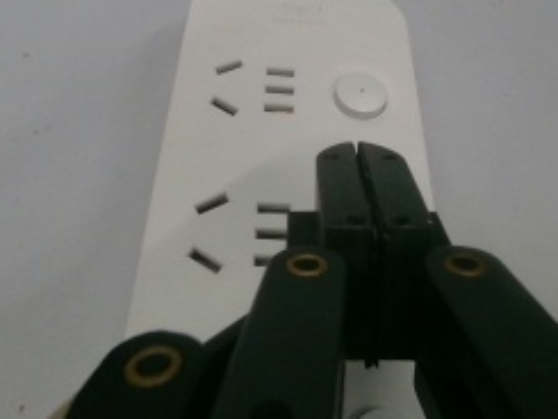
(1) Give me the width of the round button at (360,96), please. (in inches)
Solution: 0.5 in
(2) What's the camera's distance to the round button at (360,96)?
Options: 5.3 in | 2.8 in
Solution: 5.3 in
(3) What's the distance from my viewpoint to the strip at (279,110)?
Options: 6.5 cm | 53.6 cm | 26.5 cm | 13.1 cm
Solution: 13.1 cm
